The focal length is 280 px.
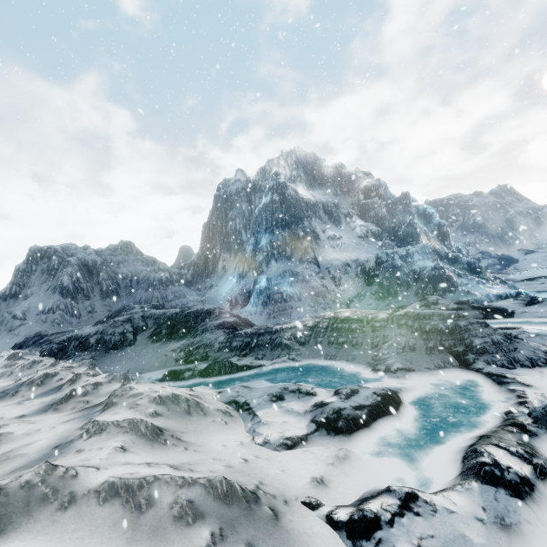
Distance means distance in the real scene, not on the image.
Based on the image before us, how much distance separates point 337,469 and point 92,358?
1466 centimetres

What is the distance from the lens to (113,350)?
615 inches

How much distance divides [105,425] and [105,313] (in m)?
28.1

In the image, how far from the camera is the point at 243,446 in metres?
5.35

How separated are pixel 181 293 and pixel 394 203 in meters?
32.9

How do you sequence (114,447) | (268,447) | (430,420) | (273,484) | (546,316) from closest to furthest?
1. (273,484)
2. (114,447)
3. (268,447)
4. (430,420)
5. (546,316)

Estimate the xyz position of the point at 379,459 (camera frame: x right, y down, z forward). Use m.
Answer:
(1.93, 3.38, 5.04)

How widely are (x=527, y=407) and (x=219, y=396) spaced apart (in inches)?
284

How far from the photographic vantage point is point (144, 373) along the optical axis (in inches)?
505

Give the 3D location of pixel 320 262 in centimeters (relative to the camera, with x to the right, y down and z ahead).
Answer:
(526, -123, 3096)

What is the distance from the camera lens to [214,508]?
3314 millimetres

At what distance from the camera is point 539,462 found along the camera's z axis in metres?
4.08

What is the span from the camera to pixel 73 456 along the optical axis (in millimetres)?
4348

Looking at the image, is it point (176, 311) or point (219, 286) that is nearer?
point (176, 311)

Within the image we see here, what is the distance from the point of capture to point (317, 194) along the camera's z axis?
47190 millimetres

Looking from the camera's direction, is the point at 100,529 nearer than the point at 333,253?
Yes

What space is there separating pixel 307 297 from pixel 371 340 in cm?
1293

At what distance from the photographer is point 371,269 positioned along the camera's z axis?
25.5 meters

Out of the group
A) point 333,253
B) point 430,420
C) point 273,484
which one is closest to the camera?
point 273,484

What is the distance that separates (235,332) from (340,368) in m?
7.08

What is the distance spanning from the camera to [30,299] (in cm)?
2786

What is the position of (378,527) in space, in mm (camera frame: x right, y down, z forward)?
(1255, 3022, 3302)

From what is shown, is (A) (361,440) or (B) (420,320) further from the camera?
(B) (420,320)
